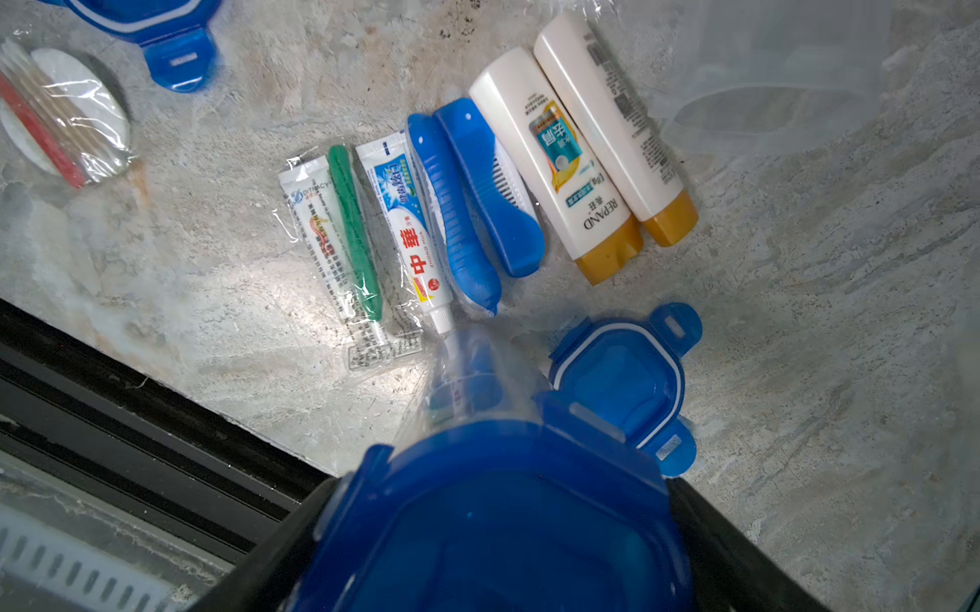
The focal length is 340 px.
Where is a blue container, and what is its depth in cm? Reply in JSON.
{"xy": [617, 371], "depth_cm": 22.1}
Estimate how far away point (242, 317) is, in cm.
20.5
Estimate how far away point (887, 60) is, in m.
0.211
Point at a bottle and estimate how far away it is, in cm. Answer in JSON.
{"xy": [607, 111], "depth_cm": 17.7}
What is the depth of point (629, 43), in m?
0.198
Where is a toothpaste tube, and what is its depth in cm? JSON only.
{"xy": [383, 156], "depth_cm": 19.2}
